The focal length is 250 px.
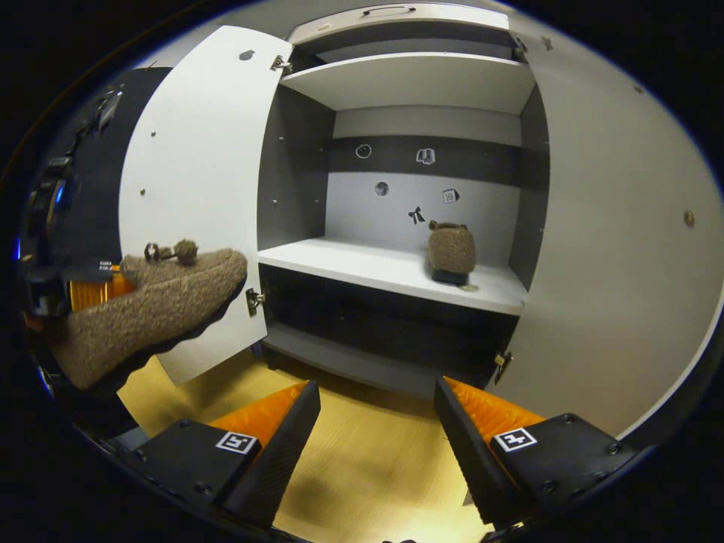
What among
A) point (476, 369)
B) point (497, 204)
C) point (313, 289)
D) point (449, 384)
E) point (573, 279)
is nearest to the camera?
point (449, 384)

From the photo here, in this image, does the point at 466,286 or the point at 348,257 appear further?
the point at 348,257

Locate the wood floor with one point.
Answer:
(373, 467)

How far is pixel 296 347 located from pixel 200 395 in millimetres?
286

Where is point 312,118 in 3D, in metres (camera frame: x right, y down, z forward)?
(-0.133, -0.446, 0.487)

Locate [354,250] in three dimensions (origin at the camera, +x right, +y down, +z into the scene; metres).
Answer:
(-0.017, -0.050, 0.507)

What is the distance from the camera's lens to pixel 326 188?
63.1 cm

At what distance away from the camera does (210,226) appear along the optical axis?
1.053 ft

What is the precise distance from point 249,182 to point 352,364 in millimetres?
421

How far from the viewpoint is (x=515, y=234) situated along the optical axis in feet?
1.491

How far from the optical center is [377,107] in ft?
1.688

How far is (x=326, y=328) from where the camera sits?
528 millimetres

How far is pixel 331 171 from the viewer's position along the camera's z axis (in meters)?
0.618

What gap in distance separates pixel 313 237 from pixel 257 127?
1.178ft

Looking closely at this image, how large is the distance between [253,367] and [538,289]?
2.025 ft

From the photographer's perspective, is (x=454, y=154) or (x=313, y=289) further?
(x=313, y=289)

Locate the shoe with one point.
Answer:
(155, 309)

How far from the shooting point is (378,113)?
519 millimetres

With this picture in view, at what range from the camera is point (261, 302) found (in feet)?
1.486
